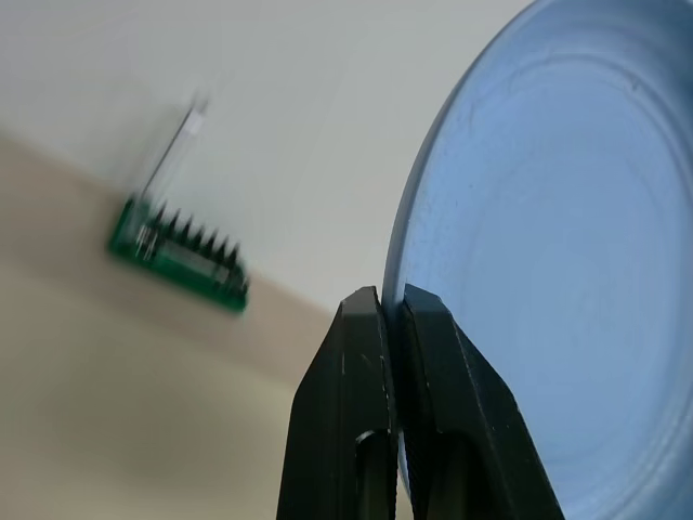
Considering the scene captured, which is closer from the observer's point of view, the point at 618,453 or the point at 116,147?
the point at 618,453

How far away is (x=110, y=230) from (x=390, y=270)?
447 millimetres

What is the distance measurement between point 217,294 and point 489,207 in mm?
398

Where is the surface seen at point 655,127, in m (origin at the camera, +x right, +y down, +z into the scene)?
(0.113, -0.051, 0.155)

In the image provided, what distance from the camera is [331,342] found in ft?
0.242

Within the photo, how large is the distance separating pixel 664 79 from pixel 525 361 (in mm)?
114

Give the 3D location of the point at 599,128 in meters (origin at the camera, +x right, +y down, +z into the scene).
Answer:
(0.086, -0.047, 0.144)

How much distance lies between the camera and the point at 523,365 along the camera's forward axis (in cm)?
13.7

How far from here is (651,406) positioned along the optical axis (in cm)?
17.0

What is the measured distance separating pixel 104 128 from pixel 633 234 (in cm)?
49.8

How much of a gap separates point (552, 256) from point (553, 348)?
31 millimetres

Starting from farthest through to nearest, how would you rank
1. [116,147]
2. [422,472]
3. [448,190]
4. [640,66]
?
[116,147] > [640,66] > [448,190] > [422,472]

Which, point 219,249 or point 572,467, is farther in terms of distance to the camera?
point 219,249

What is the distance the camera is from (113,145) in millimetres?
470

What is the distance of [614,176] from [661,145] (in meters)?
0.026

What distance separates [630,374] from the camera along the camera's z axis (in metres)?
0.166

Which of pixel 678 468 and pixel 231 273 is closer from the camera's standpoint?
pixel 678 468

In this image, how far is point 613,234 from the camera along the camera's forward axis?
155mm

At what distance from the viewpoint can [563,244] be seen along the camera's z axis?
0.144m

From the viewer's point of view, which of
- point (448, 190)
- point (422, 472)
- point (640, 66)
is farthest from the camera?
point (640, 66)

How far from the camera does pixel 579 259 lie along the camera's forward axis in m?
0.148

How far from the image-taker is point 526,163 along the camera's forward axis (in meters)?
0.133

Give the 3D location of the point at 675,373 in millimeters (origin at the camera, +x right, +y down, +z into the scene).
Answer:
(137, 45, 178)
